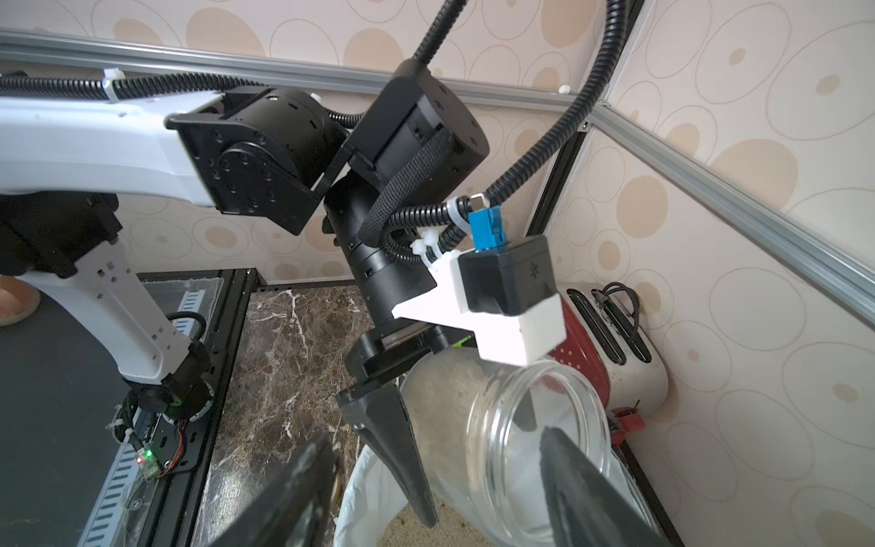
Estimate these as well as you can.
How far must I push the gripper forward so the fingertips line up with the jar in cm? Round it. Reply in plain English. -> To be level with the jar, the gripper must still advance 3 cm.
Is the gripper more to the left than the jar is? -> yes
